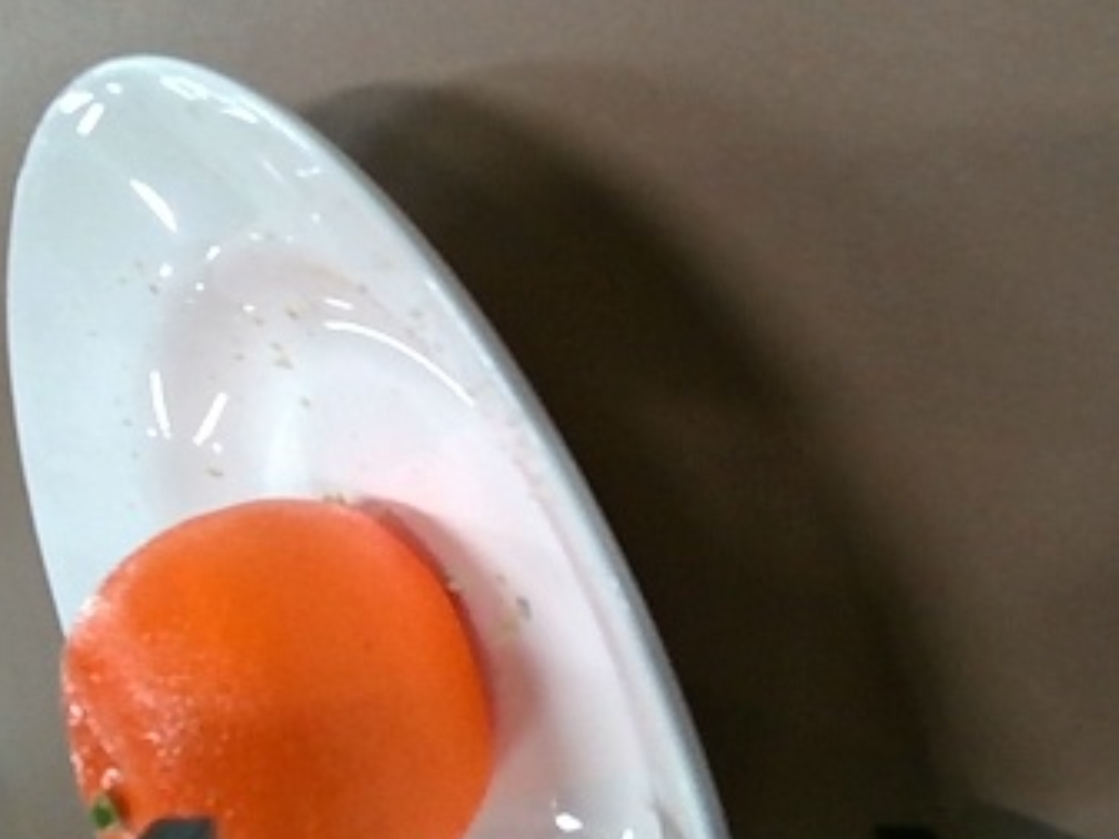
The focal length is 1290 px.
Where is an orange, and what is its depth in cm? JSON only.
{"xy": [271, 677], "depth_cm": 18.8}
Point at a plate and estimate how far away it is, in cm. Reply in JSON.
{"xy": [234, 321], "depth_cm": 22.8}
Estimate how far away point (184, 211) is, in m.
0.211
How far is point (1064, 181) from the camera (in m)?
0.126
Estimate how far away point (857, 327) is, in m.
0.150
